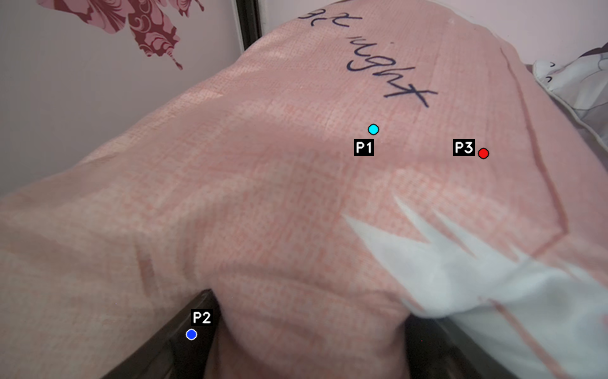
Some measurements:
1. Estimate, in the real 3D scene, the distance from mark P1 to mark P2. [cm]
10.2 cm.
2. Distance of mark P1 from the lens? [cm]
9.3 cm.
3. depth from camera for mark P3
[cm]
8.4 cm.
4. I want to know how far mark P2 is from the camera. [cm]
7.5 cm.
